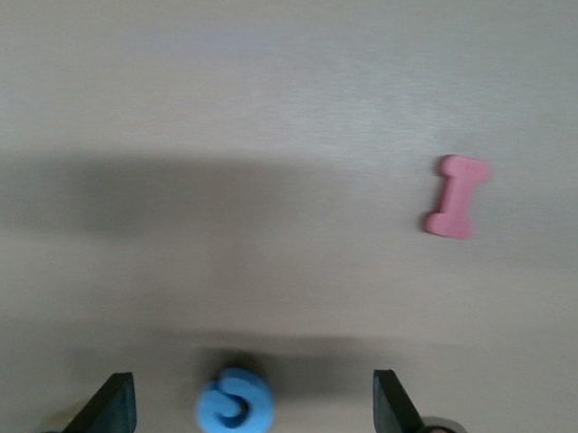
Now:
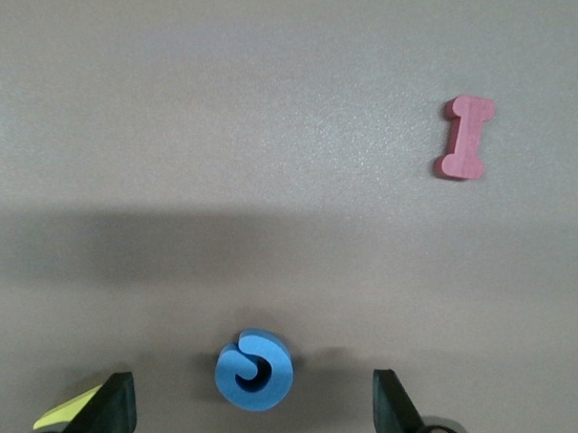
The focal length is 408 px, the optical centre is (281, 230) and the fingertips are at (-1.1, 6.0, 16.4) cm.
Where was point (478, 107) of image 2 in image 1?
[473, 169]
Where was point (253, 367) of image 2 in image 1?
[234, 406]
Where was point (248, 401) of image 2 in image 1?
out of view
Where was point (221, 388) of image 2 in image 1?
[203, 424]
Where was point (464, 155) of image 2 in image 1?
[453, 215]
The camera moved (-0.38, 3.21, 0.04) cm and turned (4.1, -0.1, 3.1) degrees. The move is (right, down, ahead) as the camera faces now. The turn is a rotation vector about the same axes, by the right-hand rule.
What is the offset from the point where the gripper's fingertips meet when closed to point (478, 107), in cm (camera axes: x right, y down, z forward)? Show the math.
Match in image 1: (473, 169)
Lens distortion: small
Corrected for the turn = (473, 169) rotated by (-4.1, 0.1, -3.1) degrees = (469, 188)
Shift in y = 188 - 107 = 81 px
Pixels from centre = 188 - 230 = -42 px
Depth = (focal length * move down - pixels from centre * move ahead) / shift = (408 * 3.21 - (-42) * 0.04) / 81 = (1309.68 - (-1.68)) / 81 = 1311.36 / 81 = 16.2 cm
Right of the camera = (x - centre x) * depth / focal length = (478 - 281) * 16.2 / 408 = 7.8 cm
Down from the camera = (y - centre y) * depth / focal length = (107 - 230) * 16.2 / 408 = -4.9 cm
Offset = (right, down, depth) - fingertips = (7.8, -4.9, 16.2) - (-1.1, 6.0, 16.4) = (8.9, -10.9, -0.2) cm
Would closing now pinch that exact spot? no
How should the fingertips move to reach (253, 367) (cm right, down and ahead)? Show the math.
Match in image 1: (234, 406)
Lens distortion: small
Corrected for the turn = (234, 406) rotated by (-4.1, 0.1, -3.1) degrees = (244, 444)
Shift in y = 444 - 367 = 77 px
Pixels from centre = 444 - 230 = 214 px
Depth = (focal length * move down - pixels from centre * move ahead) / shift = (408 * 3.21 - 214 * 0.04) / 77 = (1309.68 - 8.56) / 77 = 1301.12 / 77 = 16.9 cm
Right of the camera = (x - centre x) * depth / focal length = (253 - 281) * 16.9 / 408 = -1.2 cm
Down from the camera = (y - centre y) * depth / focal length = (367 - 230) * 16.9 / 408 = 5.7 cm
Offset = (right, down, depth) - fingertips = (-1.2, 5.7, 16.9) - (-1.1, 6.0, 16.4) = (-0.1, -0.3, 0.5) cm
Would closing now pinch that exact spot? maybe
